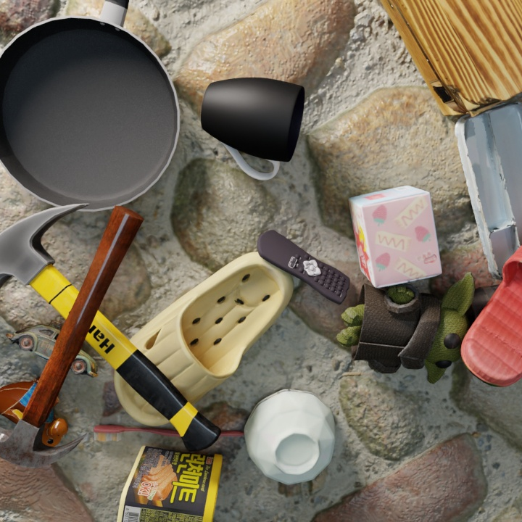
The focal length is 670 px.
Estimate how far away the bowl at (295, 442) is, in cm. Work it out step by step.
Opposite edges: (289, 389), (289, 484)
Physical size ≈ 11.7 cm
Size in the image = 484 - 389 = 95 px
Depth = focal length × physical size / size in the image = 670 × 11.7 / 95 = 82.5 cm
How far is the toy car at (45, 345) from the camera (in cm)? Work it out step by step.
Opposite edges: (7, 333), (97, 374)
Physical size ≈ 11.5 cm
Size in the image = √((97 - 7)² + (374 - 333)²) = 99 px
Depth = focal length × physical size / size in the image = 670 × 11.5 / 99 = 77.8 cm
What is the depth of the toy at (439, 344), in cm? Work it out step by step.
Opposite edges: (337, 333), (466, 332)
Physical size ≈ 15.0 cm
Size in the image = √((466 - 337)² + (333 - 332)²) = 129 px
Depth = focal length × physical size / size in the image = 670 × 15.0 / 129 = 77.9 cm
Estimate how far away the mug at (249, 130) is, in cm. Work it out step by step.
Opposite edges: (200, 122), (301, 122)
Physical size ≈ 11.2 cm
Size in the image = 301 - 200 = 101 px
Depth = focal length × physical size / size in the image = 670 × 11.2 / 101 = 74.3 cm
